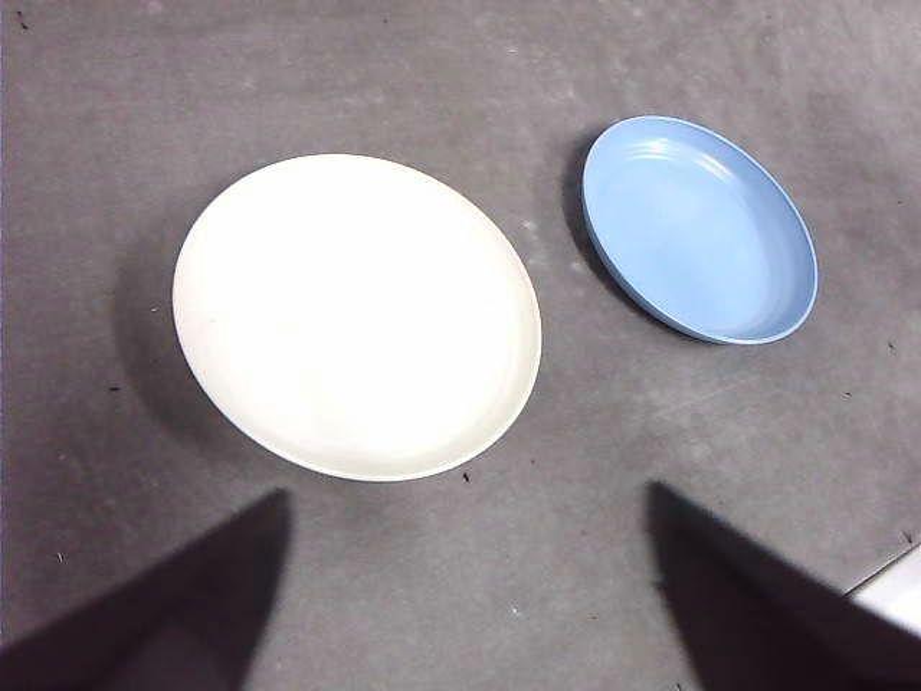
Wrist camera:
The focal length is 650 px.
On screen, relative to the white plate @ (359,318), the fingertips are lower.
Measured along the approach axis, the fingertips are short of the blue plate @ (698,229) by 40.3 centimeters.
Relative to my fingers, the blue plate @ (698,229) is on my right.
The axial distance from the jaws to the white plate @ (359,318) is 25.7 centimeters.
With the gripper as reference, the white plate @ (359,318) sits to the left.
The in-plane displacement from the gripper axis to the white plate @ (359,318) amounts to 6.7 centimeters to the left and 4.7 centimeters down.
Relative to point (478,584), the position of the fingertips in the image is higher.
